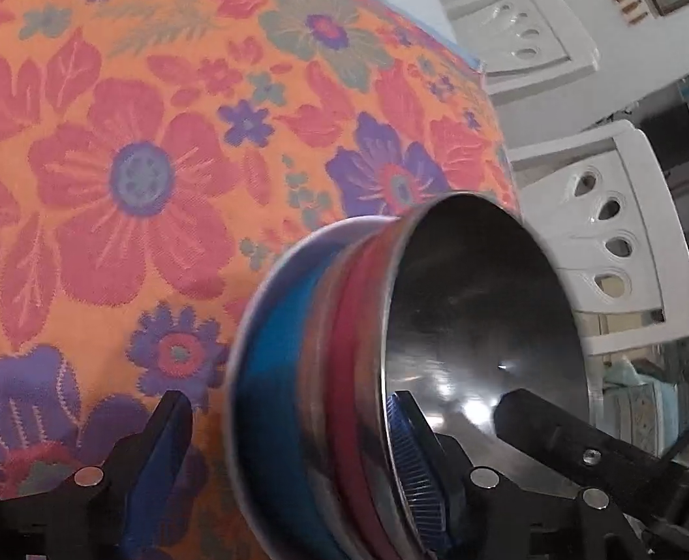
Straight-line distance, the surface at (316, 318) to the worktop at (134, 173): 11 centimeters.
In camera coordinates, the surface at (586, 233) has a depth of 55 centimeters.
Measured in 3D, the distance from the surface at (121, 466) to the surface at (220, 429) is 8 centimeters.
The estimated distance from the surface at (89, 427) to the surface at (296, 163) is 16 centimeters.
